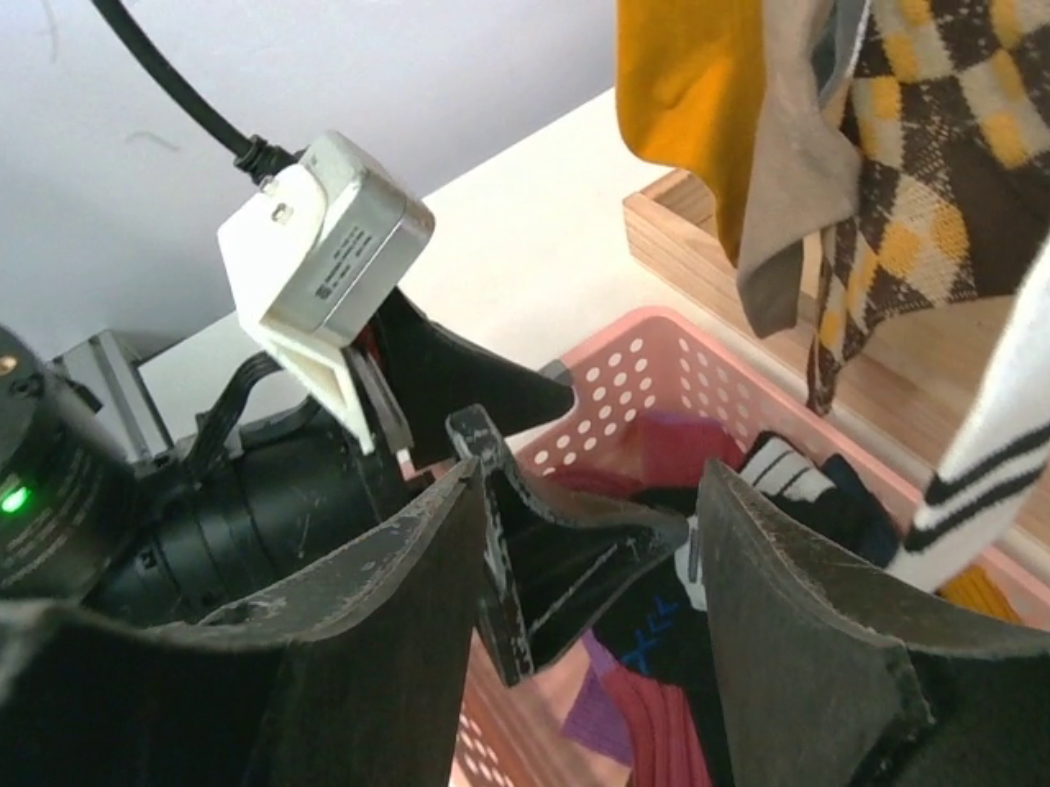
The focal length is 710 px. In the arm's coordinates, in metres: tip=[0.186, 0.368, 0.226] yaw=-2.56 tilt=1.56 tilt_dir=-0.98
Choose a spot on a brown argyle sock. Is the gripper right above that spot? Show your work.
Brown argyle sock: pixel (958, 127)
Going straight down, the gripper lands at: (676, 707)
Offset right in the picture ≈ 0.102 m
Offset up in the picture ≈ 0.097 m
Picture right, in the arm's axes = (cos(yaw), sin(yaw)) = (cos(-2.56), sin(-2.56)) = (-0.836, -0.549)
Picture up, in the arm's axes = (-sin(yaw), cos(yaw)) = (0.549, -0.836)
Move = offset right × picture right + offset up × picture up = 0.102 × (-0.836, -0.549) + 0.097 × (0.549, -0.836) = (-0.032, -0.137) m
Target = tip + move = (0.186, 0.368) + (-0.032, -0.137) = (0.154, 0.231) m
Distance to move = √((-0.032)² + (-0.137)²) = 0.141 m
Lined up (within 0.02 m)? 0.141 ≥ 0.02, so no
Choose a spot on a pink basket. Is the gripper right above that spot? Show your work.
Pink basket: pixel (648, 364)
Going straight down, the gripper lands at: (676, 707)
Offset right in the picture ≈ -0.003 m
Offset up in the picture ≈ 0.183 m
Picture right, in the arm's axes = (cos(yaw), sin(yaw)) = (cos(-2.56), sin(-2.56)) = (-0.836, -0.549)
Picture up, in the arm's axes = (-sin(yaw), cos(yaw)) = (0.549, -0.836)
Move = offset right × picture right + offset up × picture up = -0.003 × (-0.836, -0.549) + 0.183 × (0.549, -0.836) = (0.103, -0.151) m
Target = tip + move = (0.186, 0.368) + (0.103, -0.151) = (0.289, 0.217) m
Distance to move = √(0.103² + (-0.151)²) = 0.183 m
Lined up (within 0.02 m)? 0.183 ≥ 0.02, so no
